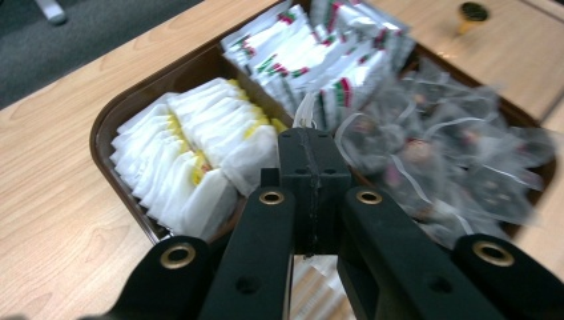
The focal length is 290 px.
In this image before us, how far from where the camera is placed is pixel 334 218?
91mm

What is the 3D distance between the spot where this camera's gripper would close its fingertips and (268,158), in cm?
11.8

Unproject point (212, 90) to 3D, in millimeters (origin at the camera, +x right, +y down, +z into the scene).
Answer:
(-59, -59, 244)

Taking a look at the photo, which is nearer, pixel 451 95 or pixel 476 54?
pixel 451 95

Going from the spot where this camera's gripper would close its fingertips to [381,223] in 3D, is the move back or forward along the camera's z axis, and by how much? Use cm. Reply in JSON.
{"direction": "back", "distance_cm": 4.3}

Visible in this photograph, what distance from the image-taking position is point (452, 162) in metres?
0.19

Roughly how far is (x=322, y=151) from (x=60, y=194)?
246 mm

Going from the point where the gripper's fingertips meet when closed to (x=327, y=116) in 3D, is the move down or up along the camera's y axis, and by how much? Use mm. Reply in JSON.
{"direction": "up", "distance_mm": 35}

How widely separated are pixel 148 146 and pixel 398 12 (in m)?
0.33

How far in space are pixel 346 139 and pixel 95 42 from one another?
1307 millimetres

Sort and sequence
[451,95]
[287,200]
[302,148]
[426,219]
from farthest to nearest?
[451,95] > [426,219] > [302,148] > [287,200]

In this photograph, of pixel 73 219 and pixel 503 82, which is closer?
pixel 73 219

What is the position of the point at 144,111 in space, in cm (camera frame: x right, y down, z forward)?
(-11.1, -3.9, 23.1)

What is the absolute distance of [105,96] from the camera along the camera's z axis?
29.0 centimetres

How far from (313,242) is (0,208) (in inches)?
11.13

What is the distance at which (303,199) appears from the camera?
3.56 inches

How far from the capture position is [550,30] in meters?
0.35

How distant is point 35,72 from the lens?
1.06 meters

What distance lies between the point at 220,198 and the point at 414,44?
0.666ft

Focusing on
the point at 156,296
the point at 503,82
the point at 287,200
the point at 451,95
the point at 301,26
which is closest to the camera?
the point at 156,296

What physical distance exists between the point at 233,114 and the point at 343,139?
94mm

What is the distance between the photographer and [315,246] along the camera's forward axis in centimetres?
9.3

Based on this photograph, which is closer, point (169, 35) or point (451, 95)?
point (451, 95)

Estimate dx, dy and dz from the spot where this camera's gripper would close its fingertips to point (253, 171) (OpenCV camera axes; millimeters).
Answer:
(-32, 7, 112)

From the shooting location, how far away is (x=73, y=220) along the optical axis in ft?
0.77

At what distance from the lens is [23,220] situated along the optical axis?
9.17 inches

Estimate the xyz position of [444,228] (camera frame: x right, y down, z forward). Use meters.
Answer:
(0.101, 0.042, 0.177)
